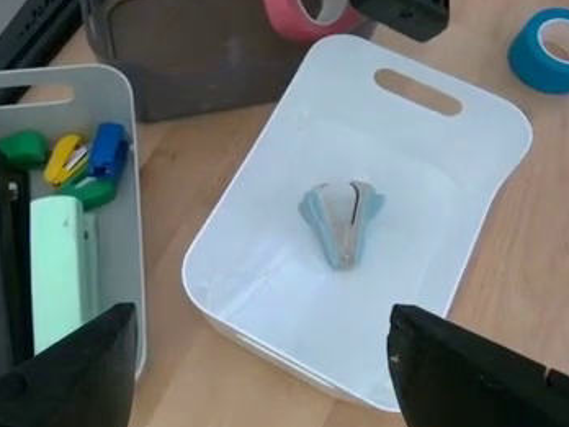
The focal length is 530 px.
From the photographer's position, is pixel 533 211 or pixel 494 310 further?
pixel 533 211

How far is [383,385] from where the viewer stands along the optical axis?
13.08 inches

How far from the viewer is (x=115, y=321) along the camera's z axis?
9.1 cm

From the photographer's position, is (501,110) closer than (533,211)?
Yes

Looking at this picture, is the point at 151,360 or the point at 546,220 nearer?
the point at 151,360

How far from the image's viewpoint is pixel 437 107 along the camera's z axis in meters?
0.397

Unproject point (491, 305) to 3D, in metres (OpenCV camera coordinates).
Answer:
(0.133, 0.060, 0.366)

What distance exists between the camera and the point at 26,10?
15.99 inches

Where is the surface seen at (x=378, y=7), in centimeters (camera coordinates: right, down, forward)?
(4.6, -10.3, 27.6)

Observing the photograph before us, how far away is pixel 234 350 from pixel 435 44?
0.957ft

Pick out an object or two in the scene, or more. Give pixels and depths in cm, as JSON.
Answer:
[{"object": "white bin", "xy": [370, 239], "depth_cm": 36.9}]

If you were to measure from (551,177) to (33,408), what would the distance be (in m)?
0.416

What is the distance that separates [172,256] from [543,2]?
0.375 meters

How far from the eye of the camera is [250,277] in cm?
34.7

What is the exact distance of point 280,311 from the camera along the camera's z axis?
13.44 inches

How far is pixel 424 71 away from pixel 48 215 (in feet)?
0.785

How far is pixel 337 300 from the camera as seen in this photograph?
0.349 m

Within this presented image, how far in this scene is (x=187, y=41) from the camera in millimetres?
419
